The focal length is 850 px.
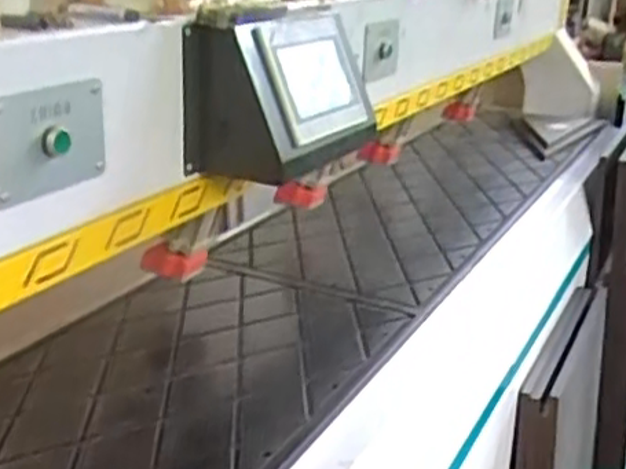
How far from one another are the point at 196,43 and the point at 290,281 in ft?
2.035

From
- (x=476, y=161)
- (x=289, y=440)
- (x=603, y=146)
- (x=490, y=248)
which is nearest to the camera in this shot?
(x=289, y=440)

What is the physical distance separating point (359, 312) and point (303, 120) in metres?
0.430

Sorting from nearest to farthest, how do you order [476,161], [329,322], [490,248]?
[329,322], [490,248], [476,161]

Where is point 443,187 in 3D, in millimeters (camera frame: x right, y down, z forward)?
(296, -106, 1938)

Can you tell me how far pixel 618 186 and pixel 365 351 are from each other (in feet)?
5.018

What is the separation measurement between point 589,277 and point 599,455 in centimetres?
49.8

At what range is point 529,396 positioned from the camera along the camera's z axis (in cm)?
170.8

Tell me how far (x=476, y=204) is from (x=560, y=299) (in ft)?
1.302

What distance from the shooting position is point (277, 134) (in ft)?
3.180

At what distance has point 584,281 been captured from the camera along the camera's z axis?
2.290 m

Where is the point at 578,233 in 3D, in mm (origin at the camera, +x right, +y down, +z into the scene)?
(720, -4, 2333)

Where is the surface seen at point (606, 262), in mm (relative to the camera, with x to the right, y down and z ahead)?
(853, 80, 2511)

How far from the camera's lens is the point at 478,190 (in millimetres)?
2012

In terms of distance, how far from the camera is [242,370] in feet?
3.822

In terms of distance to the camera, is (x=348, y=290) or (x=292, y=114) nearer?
(x=292, y=114)

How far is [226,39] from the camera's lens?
932 mm

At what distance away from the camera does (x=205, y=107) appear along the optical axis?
0.966m

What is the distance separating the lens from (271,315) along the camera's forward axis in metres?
1.333

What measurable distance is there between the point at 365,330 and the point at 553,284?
3.657 feet

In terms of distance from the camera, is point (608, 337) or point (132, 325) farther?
point (608, 337)

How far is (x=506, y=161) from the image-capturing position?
232.8 centimetres

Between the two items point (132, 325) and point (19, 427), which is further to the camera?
point (132, 325)
